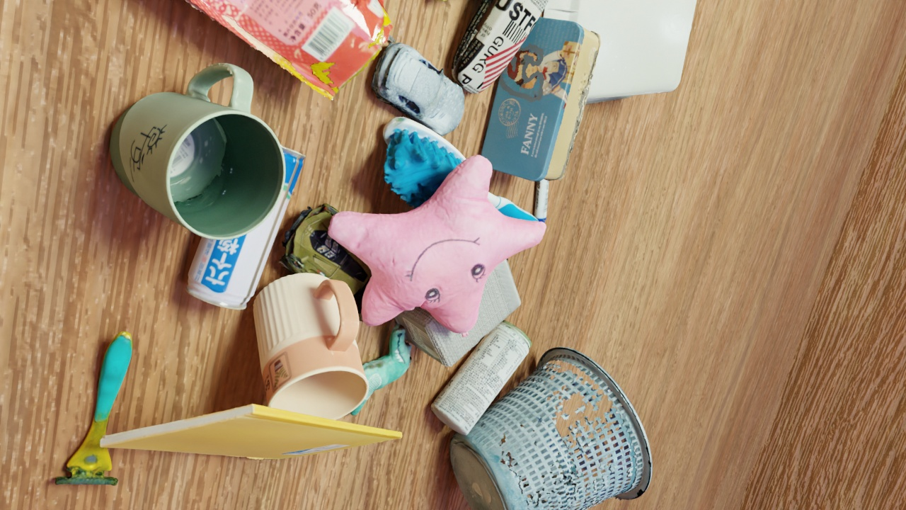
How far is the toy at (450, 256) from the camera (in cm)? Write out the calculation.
Endpoints: (360, 306), (546, 228)
Real span ~ 18.8 cm
Span in the image = sqrt((546 - 360)**2 + (306 - 228)**2) = 202 px
Focal length ~ 650 px
Distance from the camera = focal length * real span / span in the image = 650 * 18.8 / 202 = 60.5 cm
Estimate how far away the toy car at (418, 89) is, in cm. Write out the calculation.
Endpoints: (377, 61), (462, 115)
Real span ~ 9.7 cm
Span in the image = sqrt((462 - 377)**2 + (115 - 61)**2) = 101 px
Distance from the camera = focal length * real span / span in the image = 650 * 9.7 / 101 = 62.4 cm
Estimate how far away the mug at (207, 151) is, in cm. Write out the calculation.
Endpoints: (163, 92), (232, 238)
Real span ~ 11.1 cm
Span in the image = sqrt((232 - 163)**2 + (238 - 92)**2) = 161 px
Distance from the camera = focal length * real span / span in the image = 650 * 11.1 / 161 = 44.8 cm
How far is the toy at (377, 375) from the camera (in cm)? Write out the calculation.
Endpoints: (408, 343), (350, 413)
Real span ~ 9.8 cm
Span in the image = sqrt((408 - 350)**2 + (413 - 343)**2) = 91 px
Distance from the camera = focal length * real span / span in the image = 650 * 9.8 / 91 = 70.0 cm
